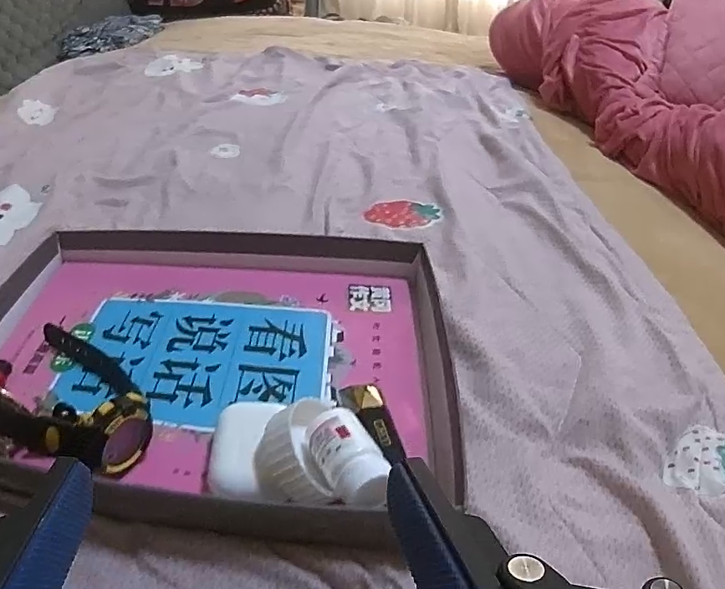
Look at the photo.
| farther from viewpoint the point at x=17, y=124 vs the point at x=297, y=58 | point at x=297, y=58 |
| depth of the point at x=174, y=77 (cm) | 81.2 |
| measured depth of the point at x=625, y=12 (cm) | 79.0 |
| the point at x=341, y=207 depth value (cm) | 49.7 |
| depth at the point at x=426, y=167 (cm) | 58.1 |
